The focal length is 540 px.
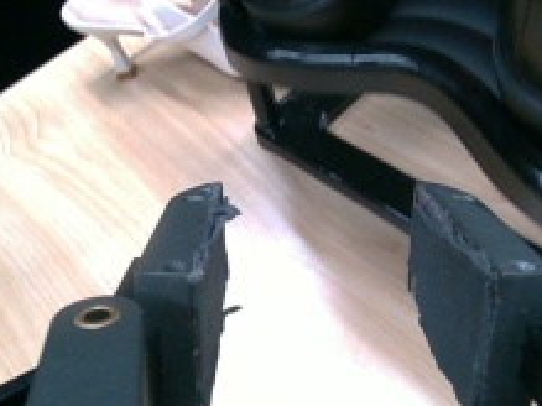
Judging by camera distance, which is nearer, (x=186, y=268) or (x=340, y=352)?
(x=186, y=268)

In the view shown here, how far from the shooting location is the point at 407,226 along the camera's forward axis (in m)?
0.304

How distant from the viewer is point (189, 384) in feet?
0.252

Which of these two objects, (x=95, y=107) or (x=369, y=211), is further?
(x=95, y=107)

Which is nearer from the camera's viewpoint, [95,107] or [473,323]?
[473,323]

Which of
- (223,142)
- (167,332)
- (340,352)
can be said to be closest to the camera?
(167,332)

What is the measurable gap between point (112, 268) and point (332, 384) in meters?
0.159

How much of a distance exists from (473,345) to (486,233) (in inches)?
0.66

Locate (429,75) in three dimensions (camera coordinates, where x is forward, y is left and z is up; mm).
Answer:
(222, -66, 53)

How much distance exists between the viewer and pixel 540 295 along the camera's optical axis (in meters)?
0.071

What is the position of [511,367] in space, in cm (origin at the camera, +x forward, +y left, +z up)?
(7.5, -3.4, -2.3)

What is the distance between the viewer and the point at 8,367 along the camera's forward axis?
0.316 m

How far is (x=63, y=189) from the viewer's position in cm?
39.7

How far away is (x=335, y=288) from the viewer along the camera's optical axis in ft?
0.979

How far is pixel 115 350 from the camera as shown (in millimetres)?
63

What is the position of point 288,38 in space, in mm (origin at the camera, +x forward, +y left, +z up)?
(254, -8, 78)

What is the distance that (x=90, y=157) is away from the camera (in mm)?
411

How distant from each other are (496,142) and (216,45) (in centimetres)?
25.1

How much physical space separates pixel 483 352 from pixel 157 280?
0.153 feet

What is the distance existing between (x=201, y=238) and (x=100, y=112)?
1.281 feet

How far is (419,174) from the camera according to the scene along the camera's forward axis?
1.088 ft

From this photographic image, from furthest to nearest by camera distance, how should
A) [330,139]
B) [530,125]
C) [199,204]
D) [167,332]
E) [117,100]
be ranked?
[117,100], [330,139], [530,125], [199,204], [167,332]
